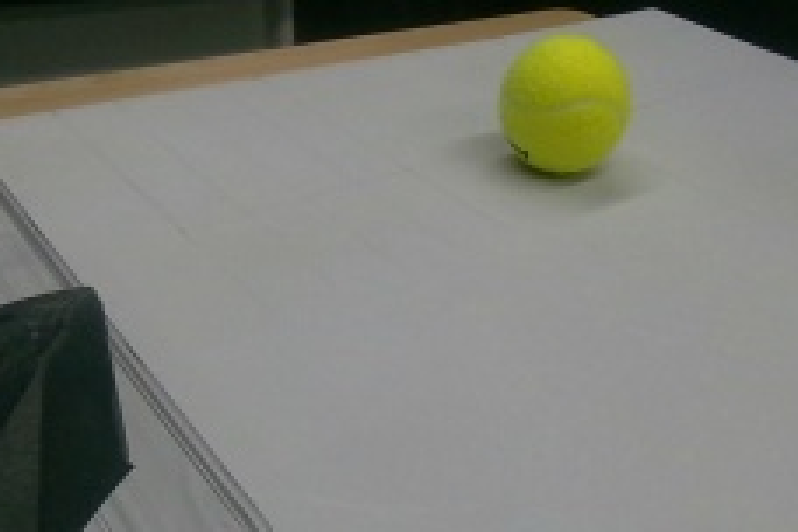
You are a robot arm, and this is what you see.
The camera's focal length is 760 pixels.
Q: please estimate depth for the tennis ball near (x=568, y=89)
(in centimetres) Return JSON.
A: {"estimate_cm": 35.9}
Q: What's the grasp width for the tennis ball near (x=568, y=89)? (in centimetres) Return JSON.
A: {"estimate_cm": 6.2}
